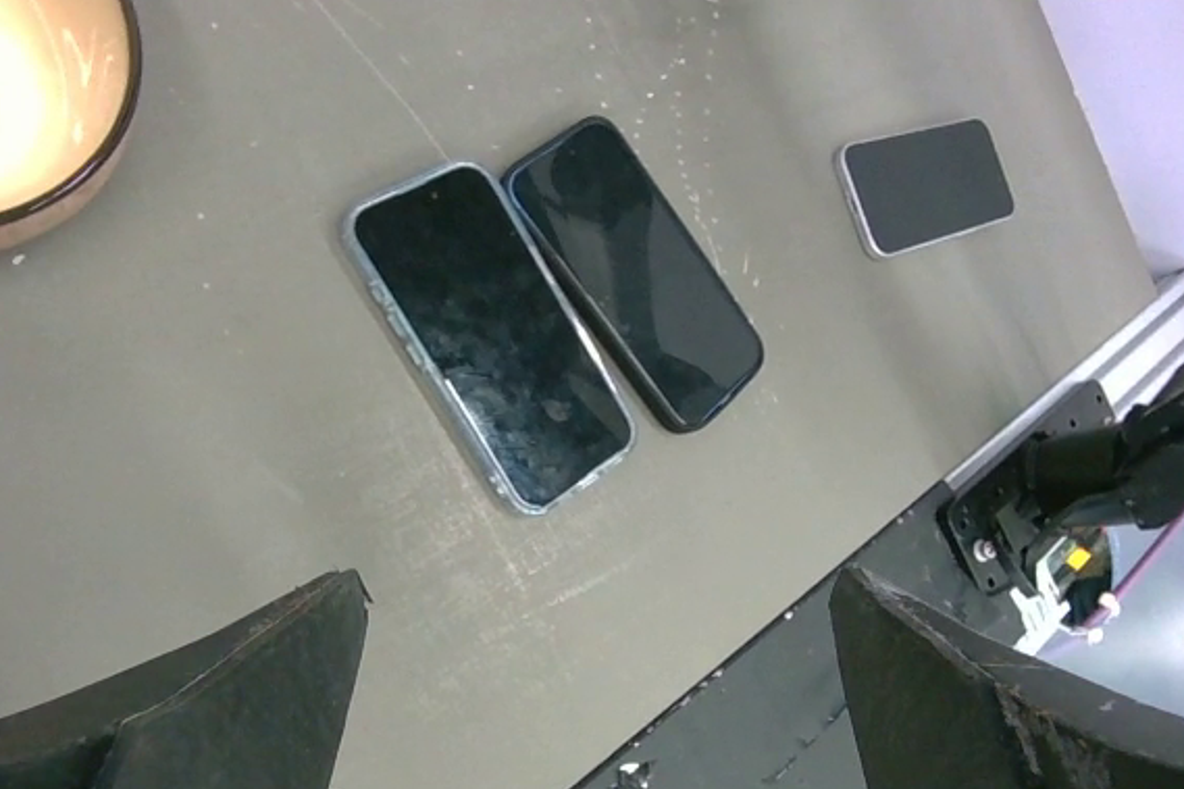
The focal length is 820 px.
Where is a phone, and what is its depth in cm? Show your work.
Location: (627, 257)
Opposite edges: (548, 145), (725, 402)
Size in pixels = √((725 − 548)² + (402 − 145)²) = 312 px
Real size ≈ 14.9 cm
Depth = focal length × real size / size in pixels = 820 × 14.9 / 312 = 39.2 cm
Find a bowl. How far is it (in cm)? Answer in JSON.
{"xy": [26, 69], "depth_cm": 27.2}
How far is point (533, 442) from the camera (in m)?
0.358
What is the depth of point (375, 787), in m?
0.319
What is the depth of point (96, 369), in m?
0.290
